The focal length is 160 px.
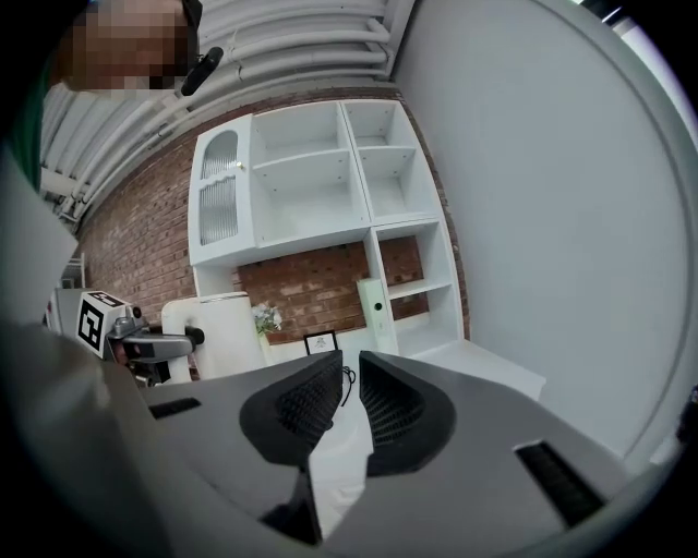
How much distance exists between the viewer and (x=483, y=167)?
0.57 meters

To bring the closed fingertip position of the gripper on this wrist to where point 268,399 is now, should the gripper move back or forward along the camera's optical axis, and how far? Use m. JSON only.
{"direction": "back", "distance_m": 0.057}

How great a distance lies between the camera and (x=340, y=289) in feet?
2.85

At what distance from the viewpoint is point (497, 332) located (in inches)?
27.21

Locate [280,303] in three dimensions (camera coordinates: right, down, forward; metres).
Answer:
(-0.378, 0.156, 0.845)

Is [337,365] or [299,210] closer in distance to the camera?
[337,365]

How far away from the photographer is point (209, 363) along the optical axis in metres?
0.20

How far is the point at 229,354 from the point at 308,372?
253mm

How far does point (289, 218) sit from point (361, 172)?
0.42 meters

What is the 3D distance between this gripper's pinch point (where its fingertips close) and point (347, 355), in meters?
0.68

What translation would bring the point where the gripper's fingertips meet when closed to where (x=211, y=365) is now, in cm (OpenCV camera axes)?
(-22.2, 9.6, 9.5)

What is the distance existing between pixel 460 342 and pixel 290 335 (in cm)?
83.1

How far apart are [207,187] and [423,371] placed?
85.3cm

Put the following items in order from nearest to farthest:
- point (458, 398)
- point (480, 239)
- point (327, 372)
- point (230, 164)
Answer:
point (458, 398) → point (327, 372) → point (230, 164) → point (480, 239)

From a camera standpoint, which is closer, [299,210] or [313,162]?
[313,162]

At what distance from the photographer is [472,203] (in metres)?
0.72

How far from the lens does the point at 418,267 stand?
891 millimetres

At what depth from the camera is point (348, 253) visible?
2.847ft

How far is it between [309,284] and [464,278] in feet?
3.07

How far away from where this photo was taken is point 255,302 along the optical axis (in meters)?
0.83

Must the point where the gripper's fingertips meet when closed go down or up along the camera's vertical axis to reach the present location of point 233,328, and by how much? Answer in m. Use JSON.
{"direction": "down", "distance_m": 0.042}

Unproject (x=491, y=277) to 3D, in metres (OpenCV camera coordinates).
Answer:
(0.734, 0.014, 0.708)

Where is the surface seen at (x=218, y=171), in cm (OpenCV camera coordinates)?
(-54.0, -42.2, 50.0)

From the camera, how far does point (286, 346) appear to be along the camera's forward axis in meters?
0.77

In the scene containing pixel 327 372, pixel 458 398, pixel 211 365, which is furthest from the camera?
pixel 211 365

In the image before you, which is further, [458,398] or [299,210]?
[299,210]

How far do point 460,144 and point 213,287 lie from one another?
1409 mm
